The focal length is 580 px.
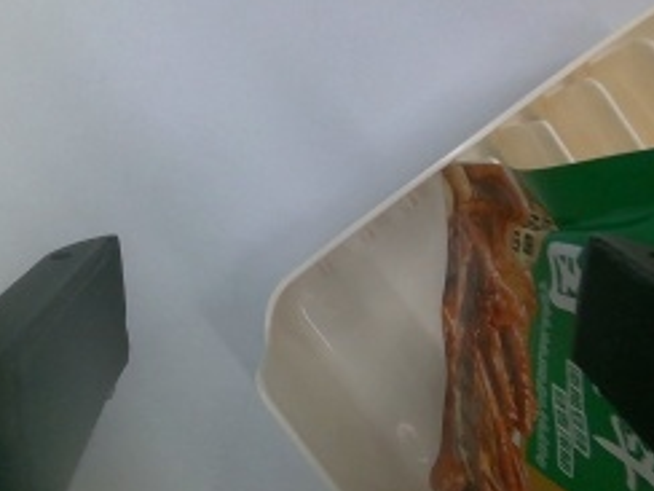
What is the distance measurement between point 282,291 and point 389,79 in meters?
0.118

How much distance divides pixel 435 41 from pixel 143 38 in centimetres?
14.3

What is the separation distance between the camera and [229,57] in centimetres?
28.0

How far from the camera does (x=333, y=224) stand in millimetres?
290

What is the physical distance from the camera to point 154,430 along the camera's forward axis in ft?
0.992

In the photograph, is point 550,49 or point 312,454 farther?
point 550,49

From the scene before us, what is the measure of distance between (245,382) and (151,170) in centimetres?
11.8

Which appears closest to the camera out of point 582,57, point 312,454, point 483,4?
point 312,454

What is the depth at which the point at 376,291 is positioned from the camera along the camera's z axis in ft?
0.954

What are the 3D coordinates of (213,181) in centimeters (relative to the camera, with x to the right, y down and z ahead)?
(-5.7, -3.2, 28.7)

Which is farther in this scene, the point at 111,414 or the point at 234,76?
the point at 111,414

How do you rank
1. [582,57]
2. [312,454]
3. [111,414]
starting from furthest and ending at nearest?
[111,414] > [582,57] > [312,454]

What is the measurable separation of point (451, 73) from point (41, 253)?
22.5cm

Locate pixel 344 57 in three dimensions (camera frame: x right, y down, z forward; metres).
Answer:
(0.008, -0.091, 0.281)

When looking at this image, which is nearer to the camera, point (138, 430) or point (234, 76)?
point (234, 76)

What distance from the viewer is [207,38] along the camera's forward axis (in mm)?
279

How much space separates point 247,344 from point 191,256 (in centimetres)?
5.3

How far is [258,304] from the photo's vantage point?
11.59 inches

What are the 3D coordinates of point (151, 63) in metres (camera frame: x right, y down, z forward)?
(-0.087, -0.090, 0.281)

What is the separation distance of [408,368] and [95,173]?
0.609 ft

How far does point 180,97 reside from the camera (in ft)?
0.927

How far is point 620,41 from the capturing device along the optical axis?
0.774 ft

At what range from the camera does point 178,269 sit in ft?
0.959
